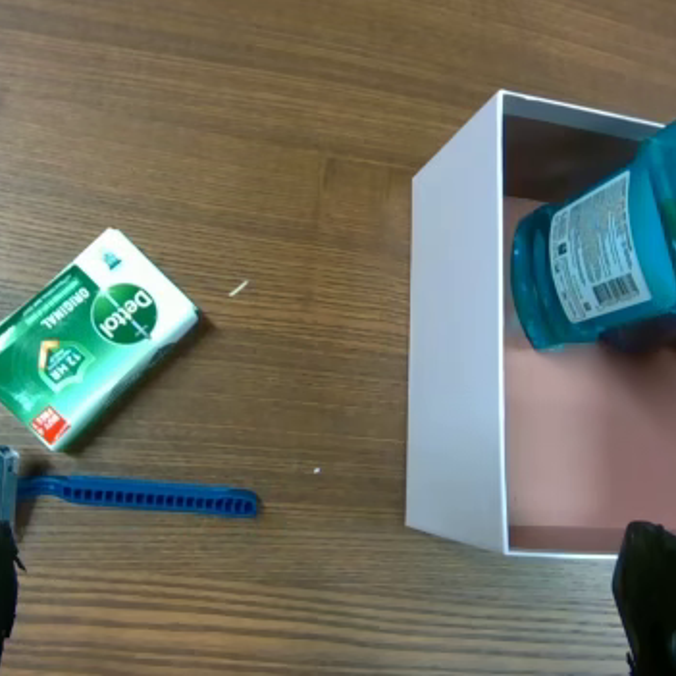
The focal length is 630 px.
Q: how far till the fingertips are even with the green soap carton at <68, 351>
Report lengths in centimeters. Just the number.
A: 16.2
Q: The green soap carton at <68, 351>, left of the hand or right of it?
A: left
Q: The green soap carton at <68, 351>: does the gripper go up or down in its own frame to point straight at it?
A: down
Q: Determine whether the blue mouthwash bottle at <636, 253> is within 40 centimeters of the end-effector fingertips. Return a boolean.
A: true
